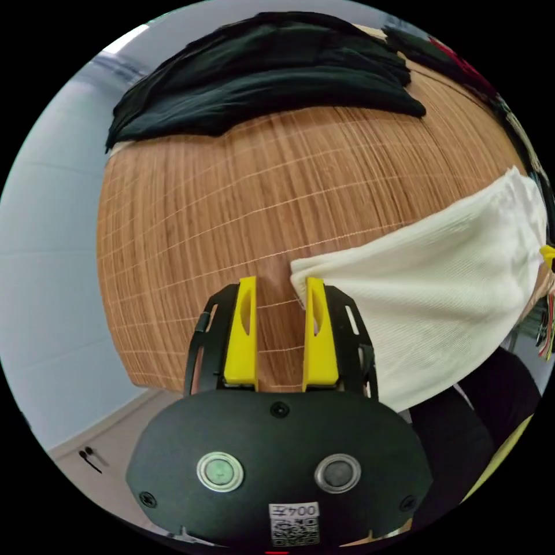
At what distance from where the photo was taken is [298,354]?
8.42 inches

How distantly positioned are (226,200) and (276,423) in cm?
25.6

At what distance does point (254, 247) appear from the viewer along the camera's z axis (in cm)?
21.4

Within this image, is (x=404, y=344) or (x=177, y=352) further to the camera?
(x=177, y=352)

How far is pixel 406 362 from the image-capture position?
0.170 metres

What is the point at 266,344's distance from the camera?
0.223 metres

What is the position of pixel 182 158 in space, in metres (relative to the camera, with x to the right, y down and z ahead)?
(-0.188, -0.242, 0.226)

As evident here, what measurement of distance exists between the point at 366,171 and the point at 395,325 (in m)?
0.209

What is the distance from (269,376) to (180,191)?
0.347m

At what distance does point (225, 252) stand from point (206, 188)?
0.382 ft

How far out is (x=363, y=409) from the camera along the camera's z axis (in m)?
0.044

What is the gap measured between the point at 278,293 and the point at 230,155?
0.764 feet

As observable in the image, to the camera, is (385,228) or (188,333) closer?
(385,228)

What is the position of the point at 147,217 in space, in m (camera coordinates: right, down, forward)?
(-0.274, -0.136, 0.253)

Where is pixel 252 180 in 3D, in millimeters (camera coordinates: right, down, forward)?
(-39, -149, 206)

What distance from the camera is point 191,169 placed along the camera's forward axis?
0.224m

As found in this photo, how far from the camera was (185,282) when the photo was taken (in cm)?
24.3

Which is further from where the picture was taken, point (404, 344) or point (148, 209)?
point (148, 209)

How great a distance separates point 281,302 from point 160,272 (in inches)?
9.13

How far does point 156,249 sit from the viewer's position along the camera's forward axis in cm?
25.2

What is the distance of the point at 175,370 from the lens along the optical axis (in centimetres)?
27.1
